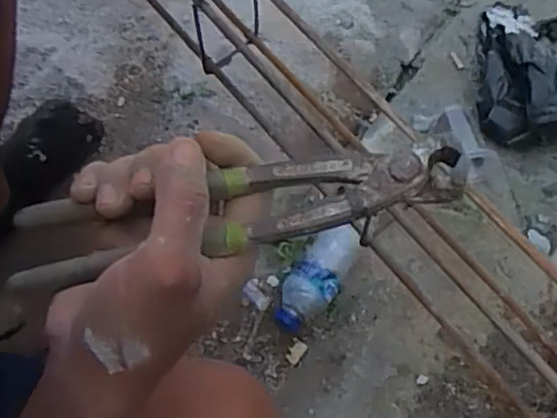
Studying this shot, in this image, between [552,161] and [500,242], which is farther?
[552,161]

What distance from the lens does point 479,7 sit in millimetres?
911

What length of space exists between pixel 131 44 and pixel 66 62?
0.094m

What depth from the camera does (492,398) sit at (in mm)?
635

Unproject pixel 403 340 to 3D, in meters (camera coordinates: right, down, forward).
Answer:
(0.139, 0.147, 0.681)

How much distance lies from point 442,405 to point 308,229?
0.440 m

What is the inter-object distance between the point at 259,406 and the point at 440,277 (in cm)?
39.1

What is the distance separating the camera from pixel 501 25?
32.98 inches

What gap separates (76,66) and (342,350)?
19.90 inches

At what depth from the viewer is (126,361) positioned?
258 millimetres

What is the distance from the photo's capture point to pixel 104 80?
0.832 meters

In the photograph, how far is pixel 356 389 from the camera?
2.193ft

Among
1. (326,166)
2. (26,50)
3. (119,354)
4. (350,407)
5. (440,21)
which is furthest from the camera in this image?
(440,21)

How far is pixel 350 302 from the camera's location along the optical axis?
0.735m

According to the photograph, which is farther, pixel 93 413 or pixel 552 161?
pixel 552 161

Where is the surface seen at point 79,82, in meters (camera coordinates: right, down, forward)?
(-0.262, -0.166, 0.808)

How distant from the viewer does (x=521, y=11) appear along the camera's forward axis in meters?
0.881

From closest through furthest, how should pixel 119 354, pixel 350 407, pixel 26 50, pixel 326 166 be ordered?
1. pixel 119 354
2. pixel 326 166
3. pixel 350 407
4. pixel 26 50

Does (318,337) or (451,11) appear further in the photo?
(451,11)

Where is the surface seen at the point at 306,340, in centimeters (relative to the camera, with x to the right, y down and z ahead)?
(3.3, 15.6, 72.6)

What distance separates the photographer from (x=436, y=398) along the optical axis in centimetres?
63.9

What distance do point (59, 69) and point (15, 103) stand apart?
0.234 feet

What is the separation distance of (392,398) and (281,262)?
21.2cm
